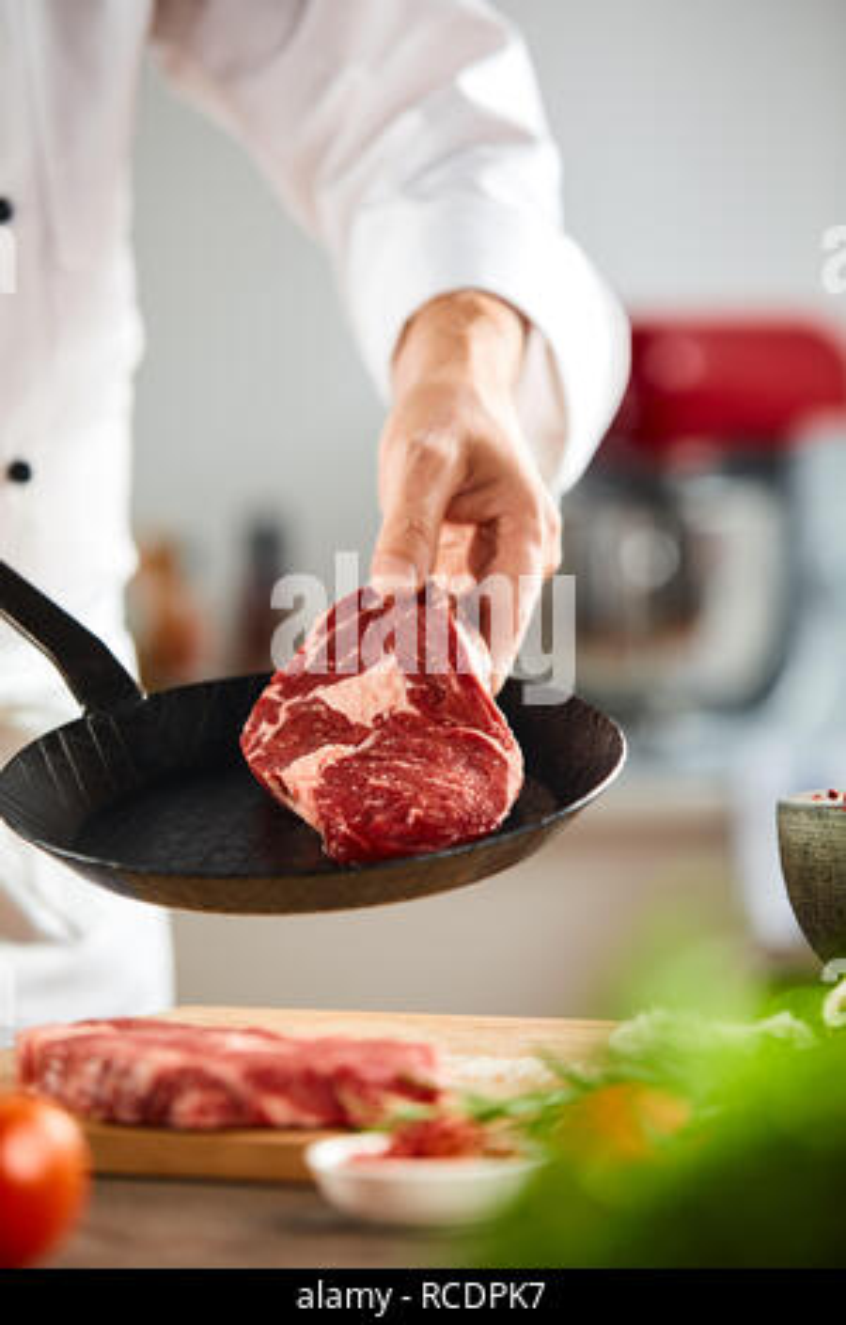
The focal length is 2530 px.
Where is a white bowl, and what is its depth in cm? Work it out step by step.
Location: (413, 1182)
Edges: (311, 1174), (517, 1191)
Size in pixels = √((517 - 311)² + (1191 - 1174)²) = 207 px
Physical size ≈ 8.1 cm
Distance = focal length × physical size / size in pixels = 2530 × 8.1 / 207 = 99.0 cm
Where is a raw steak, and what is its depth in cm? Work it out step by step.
Location: (221, 1075)
Edges: (18, 1064), (435, 1086)
Size in pixels = √((435 - 18)² + (1086 - 1064)²) = 418 px
Physical size ≈ 19.0 cm
Distance = focal length × physical size / size in pixels = 2530 × 19.0 / 418 = 115.0 cm
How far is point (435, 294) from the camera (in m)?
1.359
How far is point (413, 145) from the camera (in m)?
1.464
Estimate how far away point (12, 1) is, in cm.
140.0
